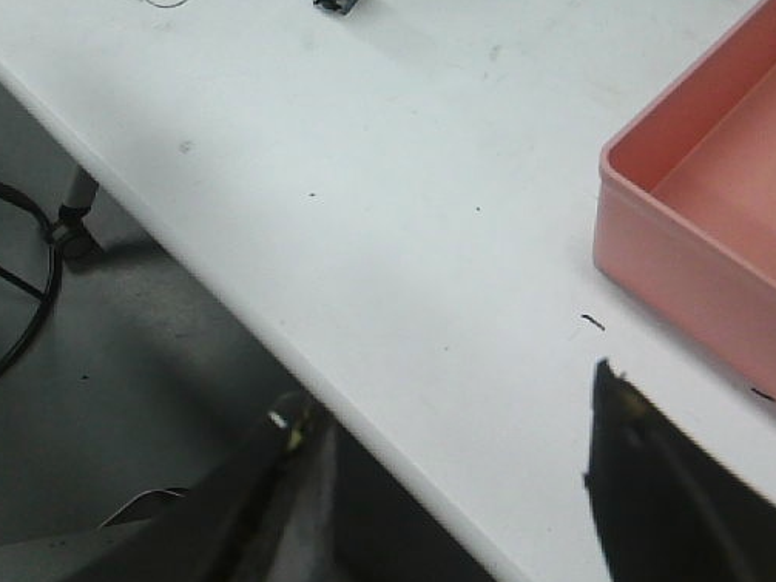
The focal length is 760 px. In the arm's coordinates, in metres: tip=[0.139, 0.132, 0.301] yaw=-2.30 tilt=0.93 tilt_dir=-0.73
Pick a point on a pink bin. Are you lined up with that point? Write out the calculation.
Pink bin: pixel (772, 204)
Where the gripper would land if it went straight down: below the image
Offset right in the image ≈ 0.197 m
Offset up in the image ≈ 0.234 m
Image right, in the arm's axes = (cos(yaw), sin(yaw)) = (cos(-2.30), sin(-2.30)) = (-0.666, -0.746)
Image up, in the arm's axes = (-sin(yaw), cos(yaw)) = (0.746, -0.666)
Move = offset right × image right + offset up × image up = 0.197 × (-0.666, -0.746) + 0.234 × (0.746, -0.666) = (0.043, -0.303) m
New position = tip + move = (0.139, 0.132) + (0.043, -0.303) = (0.182, -0.171) m
Length of the move = √(0.043² + (-0.303)²) = 0.306 m
Lined up (within 0.02 m)? 0.306 ≥ 0.02, so no
